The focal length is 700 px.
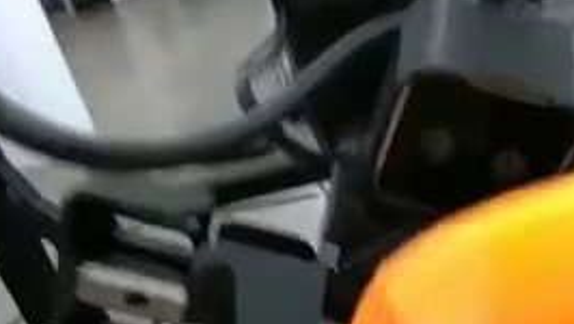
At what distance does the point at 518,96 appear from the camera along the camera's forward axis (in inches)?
5.99

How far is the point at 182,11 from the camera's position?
589.6 centimetres

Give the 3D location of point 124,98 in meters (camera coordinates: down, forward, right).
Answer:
(-0.386, 4.601, -1.012)

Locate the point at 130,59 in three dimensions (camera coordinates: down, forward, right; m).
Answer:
(-0.723, 5.303, -1.114)

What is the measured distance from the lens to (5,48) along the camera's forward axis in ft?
13.76

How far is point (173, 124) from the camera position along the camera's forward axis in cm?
410.0

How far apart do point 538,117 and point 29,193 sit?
510 mm

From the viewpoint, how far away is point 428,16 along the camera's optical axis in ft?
0.55

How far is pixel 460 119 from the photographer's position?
0.523 feet

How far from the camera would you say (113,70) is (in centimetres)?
514.0

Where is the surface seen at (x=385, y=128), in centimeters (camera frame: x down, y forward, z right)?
(-0.8, 16.6, 2.3)

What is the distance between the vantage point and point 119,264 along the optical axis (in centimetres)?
18.4

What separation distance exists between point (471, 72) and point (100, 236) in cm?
10.0

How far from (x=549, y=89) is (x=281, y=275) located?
0.236ft

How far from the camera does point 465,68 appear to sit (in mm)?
152
